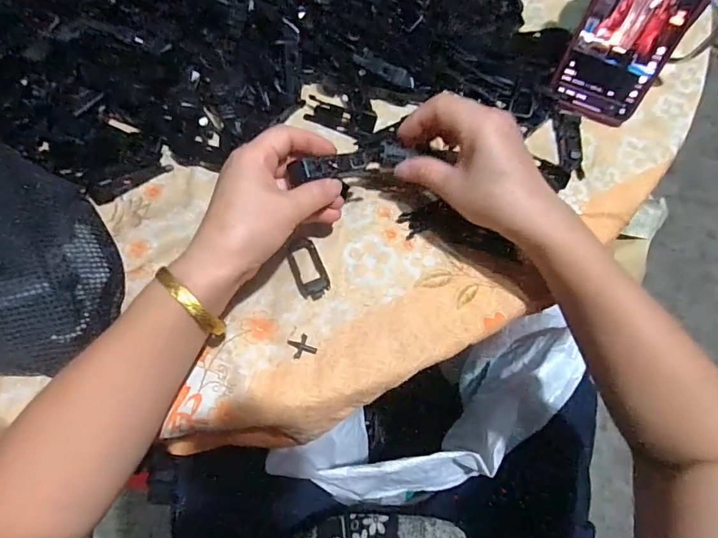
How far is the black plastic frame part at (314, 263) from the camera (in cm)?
34.3
